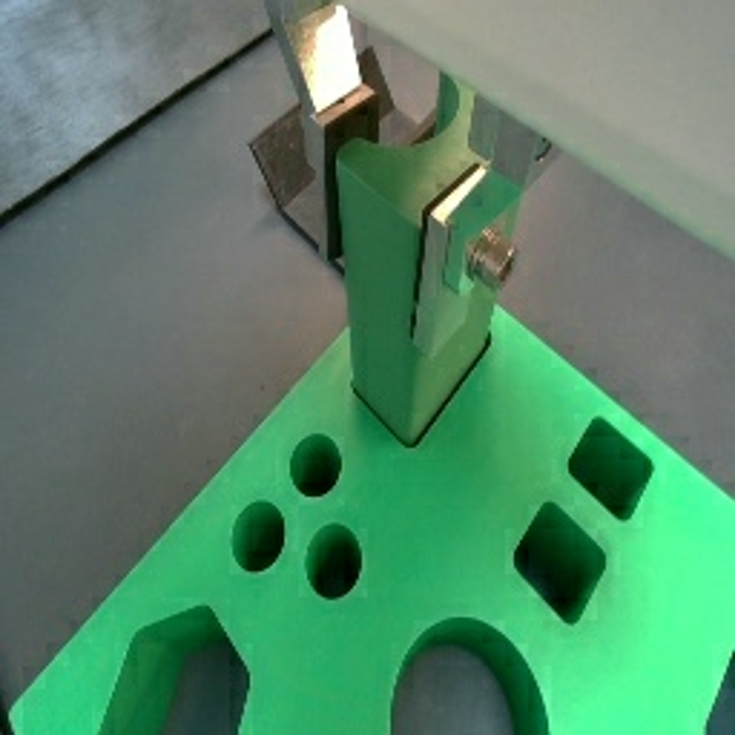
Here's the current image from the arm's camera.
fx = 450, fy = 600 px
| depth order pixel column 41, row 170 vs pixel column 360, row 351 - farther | pixel column 41, row 170 |
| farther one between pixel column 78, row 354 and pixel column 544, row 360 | pixel column 78, row 354 |
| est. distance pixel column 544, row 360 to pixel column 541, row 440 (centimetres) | 3 |
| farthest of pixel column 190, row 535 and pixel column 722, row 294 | pixel column 722, row 294 |
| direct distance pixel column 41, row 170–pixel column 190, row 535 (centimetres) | 30 |
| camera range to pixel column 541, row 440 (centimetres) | 19 |
